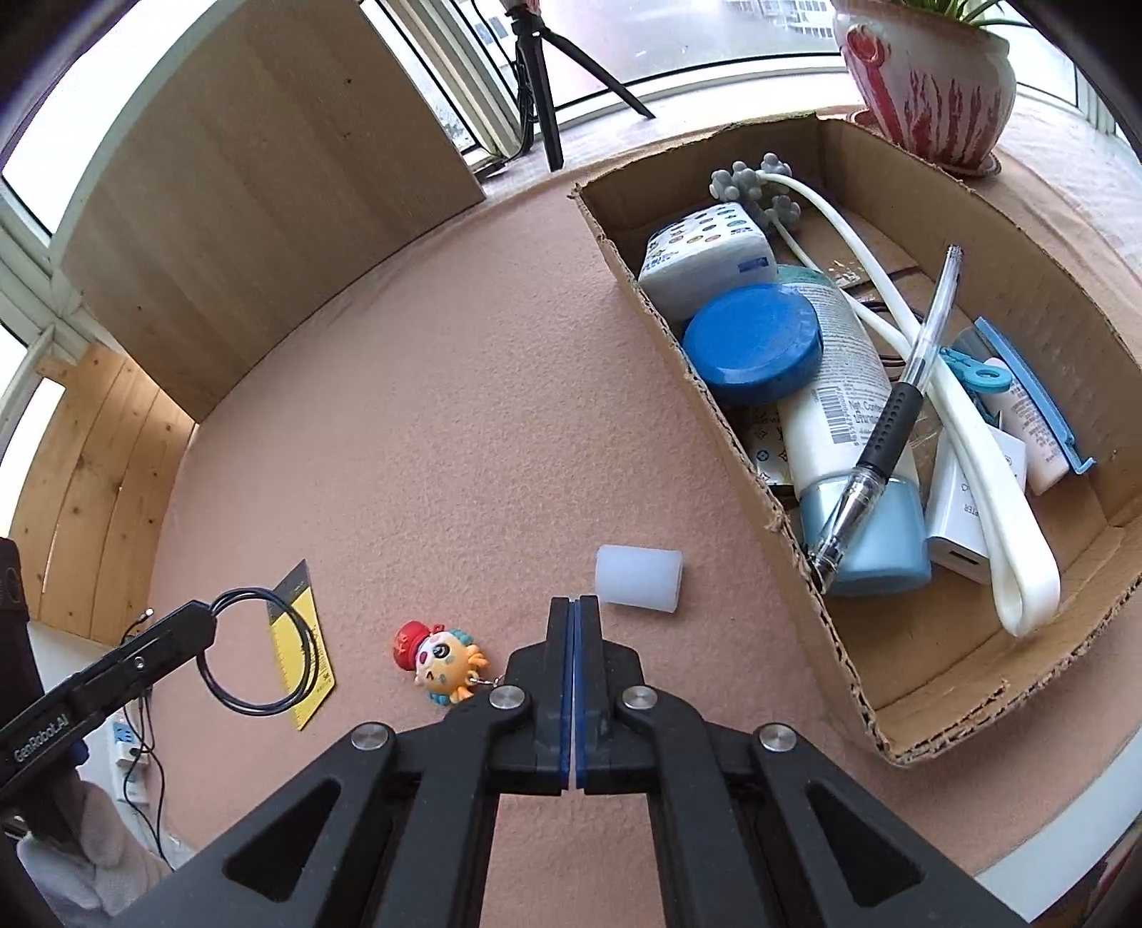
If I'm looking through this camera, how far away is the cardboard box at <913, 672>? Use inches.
4.1
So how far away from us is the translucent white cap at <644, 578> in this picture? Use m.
0.149
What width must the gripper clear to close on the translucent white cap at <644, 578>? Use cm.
2.1
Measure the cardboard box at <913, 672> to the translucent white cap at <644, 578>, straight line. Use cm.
10.4
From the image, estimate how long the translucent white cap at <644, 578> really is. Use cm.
3.0
